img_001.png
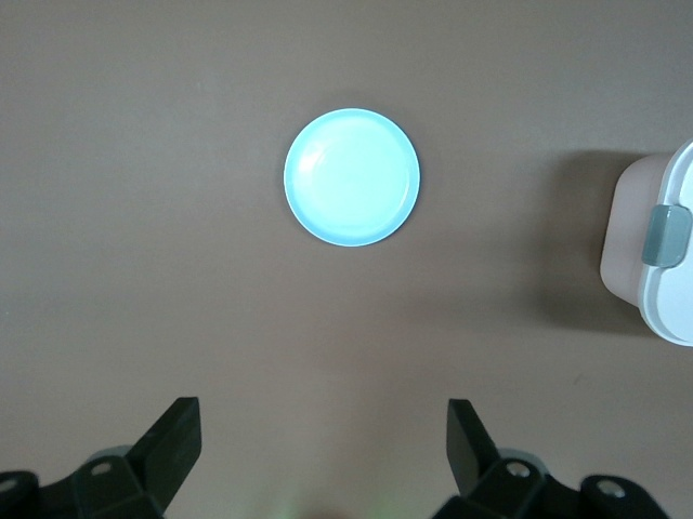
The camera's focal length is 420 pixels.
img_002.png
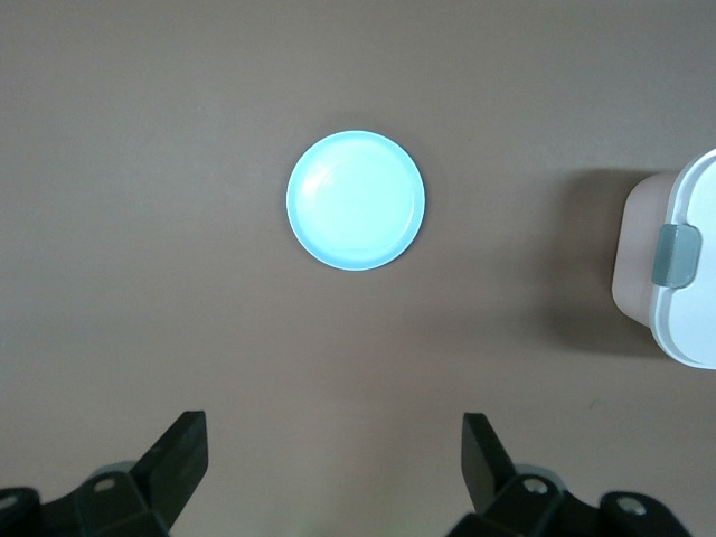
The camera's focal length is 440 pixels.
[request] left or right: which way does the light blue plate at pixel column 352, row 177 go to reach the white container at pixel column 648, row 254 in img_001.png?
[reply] right
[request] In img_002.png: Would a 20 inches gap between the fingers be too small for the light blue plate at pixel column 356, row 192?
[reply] No.
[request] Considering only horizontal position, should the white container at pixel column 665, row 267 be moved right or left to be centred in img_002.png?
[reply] left
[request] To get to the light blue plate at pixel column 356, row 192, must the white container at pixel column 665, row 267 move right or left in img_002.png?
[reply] left
